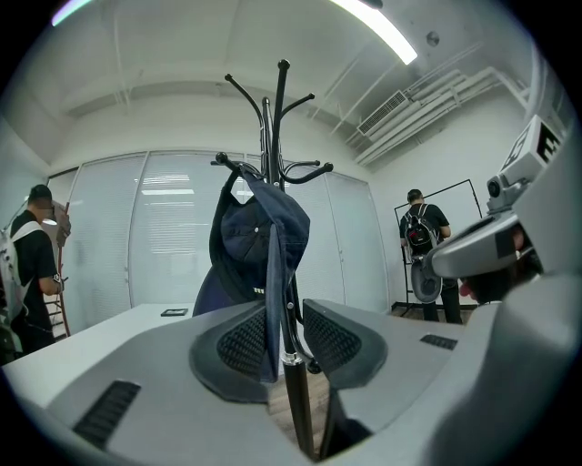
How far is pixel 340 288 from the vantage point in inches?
60.74

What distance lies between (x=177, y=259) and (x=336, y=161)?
2.313 metres

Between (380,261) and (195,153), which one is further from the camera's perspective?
(380,261)

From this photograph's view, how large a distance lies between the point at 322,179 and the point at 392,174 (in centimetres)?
142.1

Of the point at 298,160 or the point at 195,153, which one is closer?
the point at 195,153

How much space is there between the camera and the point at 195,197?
103.9cm

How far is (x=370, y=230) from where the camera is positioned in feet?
6.554

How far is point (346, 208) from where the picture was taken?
182.8 centimetres

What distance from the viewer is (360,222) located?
6.285ft

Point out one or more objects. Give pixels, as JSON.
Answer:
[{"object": "rack", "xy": [272, 119]}, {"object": "cap", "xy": [258, 238]}]

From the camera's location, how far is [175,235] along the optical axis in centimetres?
92.2

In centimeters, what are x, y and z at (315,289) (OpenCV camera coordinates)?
(27.2, 60.6, 138.8)

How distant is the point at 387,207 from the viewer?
2.064m

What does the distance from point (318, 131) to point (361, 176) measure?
1053 mm

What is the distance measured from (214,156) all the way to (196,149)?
0.187 metres

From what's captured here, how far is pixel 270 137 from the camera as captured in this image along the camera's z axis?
0.297m

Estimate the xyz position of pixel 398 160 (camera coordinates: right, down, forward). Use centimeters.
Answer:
(188.5, -125.6, 183.8)

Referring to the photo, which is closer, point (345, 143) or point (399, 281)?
point (399, 281)
